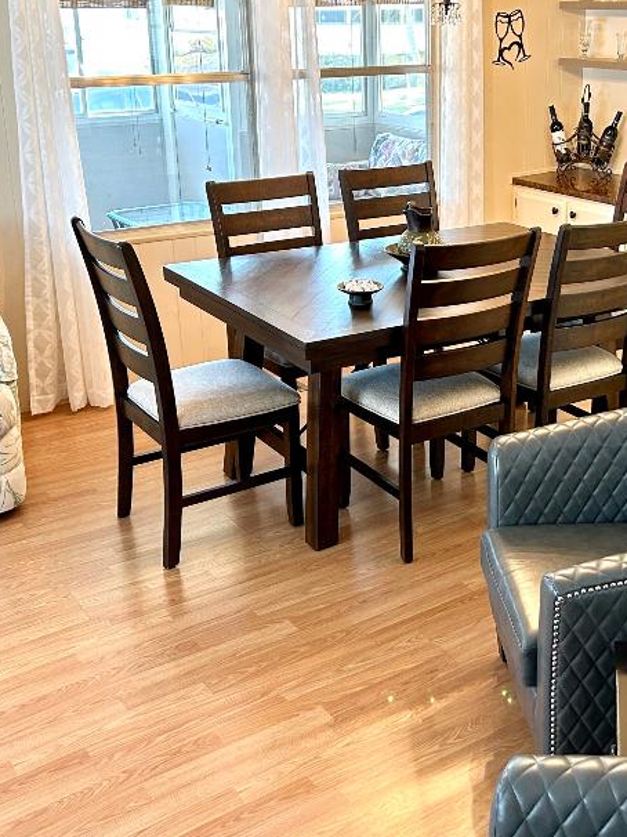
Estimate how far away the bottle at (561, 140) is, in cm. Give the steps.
Opposite edges: (552, 104), (565, 168)
True span ≈ 35.8 cm
Apparent span = sqrt((565 - 552)^2 + (168 - 104)^2) = 65 px
Focal length ≈ 1060 px
Depth = focal length * true span / apparent span = 1060 * 35.8 / 65 = 583.8 cm
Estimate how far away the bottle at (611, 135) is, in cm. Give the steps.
Opposite edges: (618, 110), (604, 159)
True span ≈ 27.0 cm
Apparent span = sqrt((618 - 604)^2 + (159 - 110)^2) = 51 px
Depth = focal length * true span / apparent span = 1060 * 27.0 / 51 = 561.2 cm
